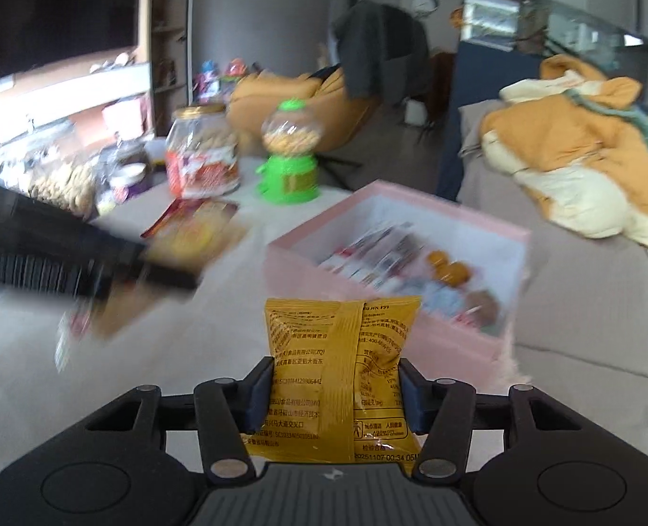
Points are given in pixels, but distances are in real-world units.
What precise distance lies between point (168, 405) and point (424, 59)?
1.780 metres

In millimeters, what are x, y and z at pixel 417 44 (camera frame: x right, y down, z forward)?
(415, -1008, 1352)

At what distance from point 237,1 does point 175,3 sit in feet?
3.216

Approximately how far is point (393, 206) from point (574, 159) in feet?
2.372

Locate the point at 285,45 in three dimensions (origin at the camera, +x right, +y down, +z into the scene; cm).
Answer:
(-47.4, -264.0, 368.3)

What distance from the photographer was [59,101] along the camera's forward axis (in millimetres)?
1473

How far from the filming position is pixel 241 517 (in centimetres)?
4.2

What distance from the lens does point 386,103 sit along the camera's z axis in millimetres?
1437

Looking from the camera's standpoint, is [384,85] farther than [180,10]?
No

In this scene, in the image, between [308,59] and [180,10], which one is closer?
[180,10]

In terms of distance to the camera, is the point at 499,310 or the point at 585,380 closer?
the point at 499,310

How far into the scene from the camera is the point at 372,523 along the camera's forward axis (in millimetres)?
42

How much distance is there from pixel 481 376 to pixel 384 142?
292.4 cm

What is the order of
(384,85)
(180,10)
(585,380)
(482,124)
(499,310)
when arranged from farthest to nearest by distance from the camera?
1. (180,10)
2. (384,85)
3. (482,124)
4. (585,380)
5. (499,310)

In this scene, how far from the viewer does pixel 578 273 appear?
0.535m

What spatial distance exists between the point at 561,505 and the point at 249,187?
57.5cm

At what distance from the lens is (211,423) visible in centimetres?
6.9

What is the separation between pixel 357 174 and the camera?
216.0 centimetres

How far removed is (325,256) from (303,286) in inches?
3.80

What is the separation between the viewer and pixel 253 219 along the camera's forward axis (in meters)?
0.470

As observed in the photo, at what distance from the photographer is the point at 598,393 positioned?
1.066 feet

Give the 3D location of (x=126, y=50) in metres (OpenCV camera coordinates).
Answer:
(-1.332, -1.445, 1.784)

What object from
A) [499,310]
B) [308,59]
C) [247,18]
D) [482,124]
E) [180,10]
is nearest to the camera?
[499,310]
